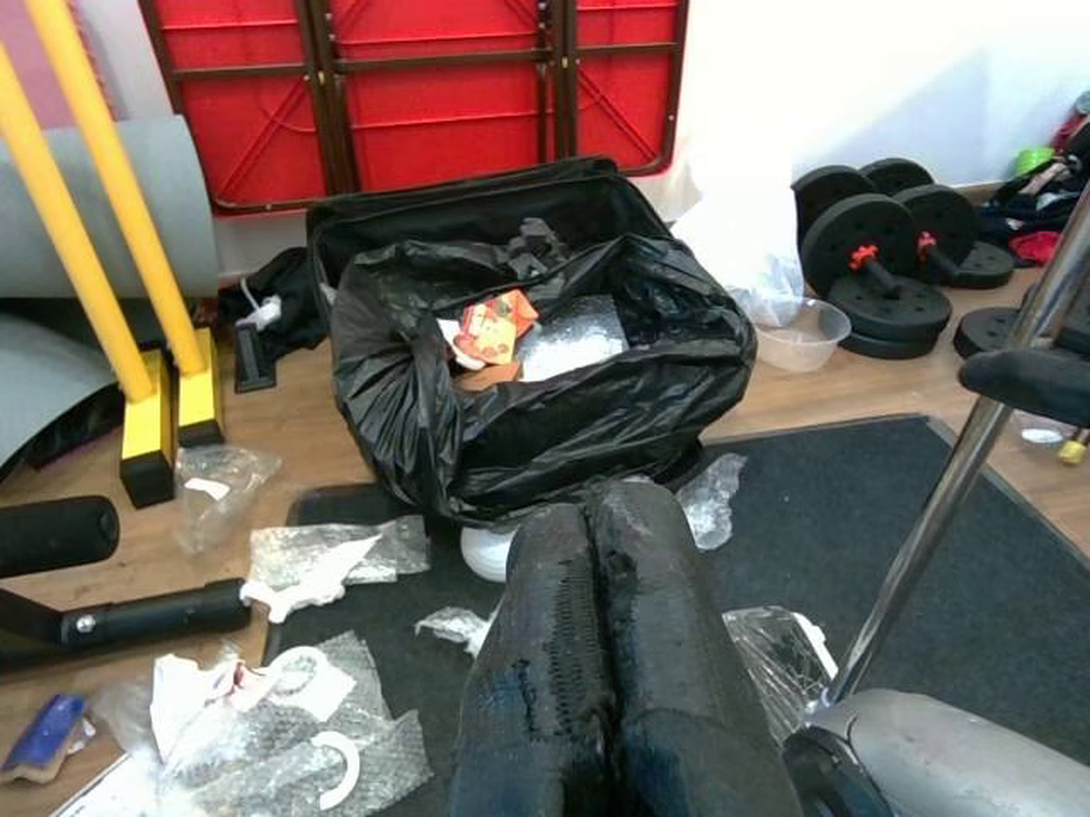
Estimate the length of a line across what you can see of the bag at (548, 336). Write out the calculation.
Real span ≈ 50.2 cm
Edge pixels: (334, 375), (735, 304)
Span in pixels = √((735 - 334)² + (375 - 304)²) = 407 px
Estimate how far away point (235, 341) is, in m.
1.149
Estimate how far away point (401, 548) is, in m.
0.820
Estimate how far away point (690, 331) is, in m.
0.913
